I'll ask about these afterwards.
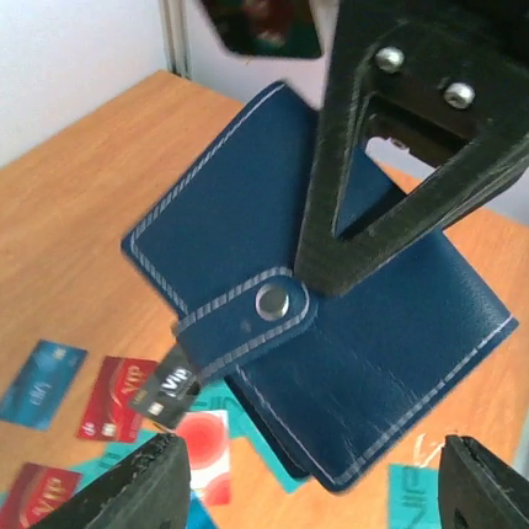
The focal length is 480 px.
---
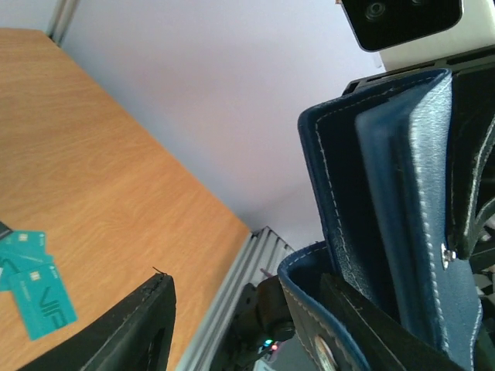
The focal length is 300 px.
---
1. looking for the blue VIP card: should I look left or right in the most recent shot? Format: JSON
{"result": "left"}
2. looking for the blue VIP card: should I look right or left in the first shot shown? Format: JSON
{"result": "left"}
